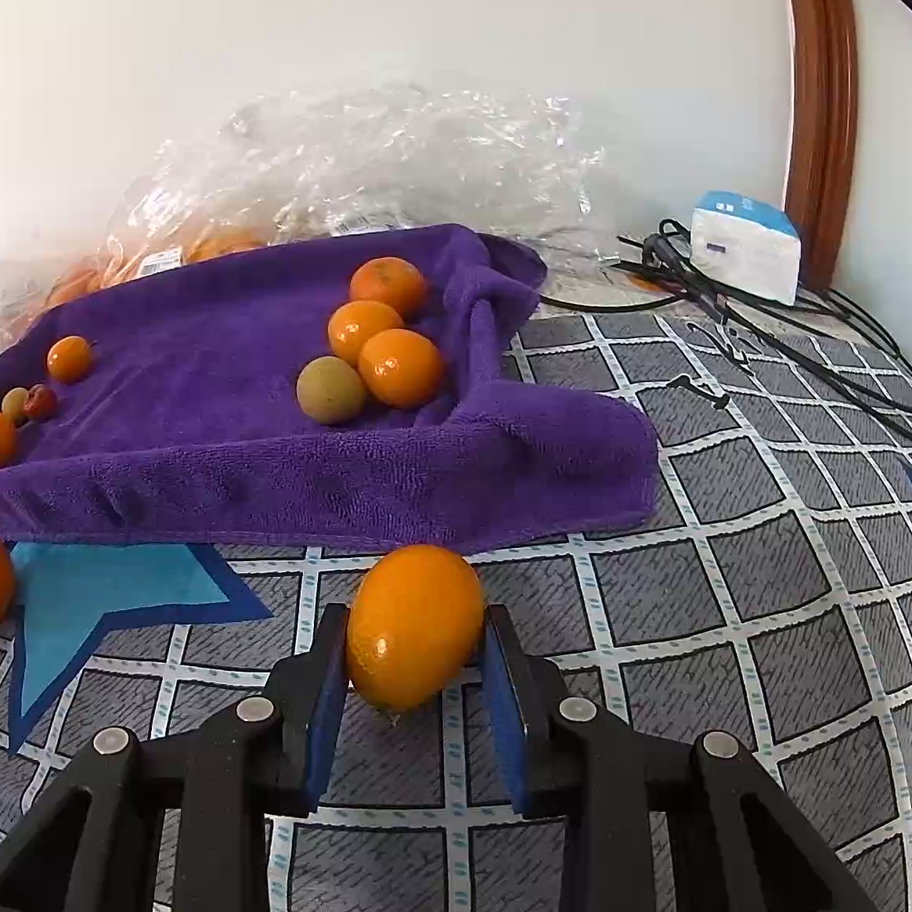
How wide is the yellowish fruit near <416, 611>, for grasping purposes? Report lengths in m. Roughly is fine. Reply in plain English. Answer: The breadth of the yellowish fruit near <416, 611> is about 0.03 m.
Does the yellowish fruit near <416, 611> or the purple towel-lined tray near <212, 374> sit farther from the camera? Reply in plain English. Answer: Given the yellowish fruit near <416, 611> and the purple towel-lined tray near <212, 374>, the farther one from the lens is the purple towel-lined tray.
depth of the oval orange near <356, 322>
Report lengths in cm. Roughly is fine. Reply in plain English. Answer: The range from the camera to the oval orange near <356, 322> is 20 cm.
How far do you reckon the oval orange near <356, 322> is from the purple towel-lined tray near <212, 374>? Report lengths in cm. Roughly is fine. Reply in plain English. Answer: The 3D distance between the oval orange near <356, 322> and the purple towel-lined tray near <212, 374> comes to 9 cm.
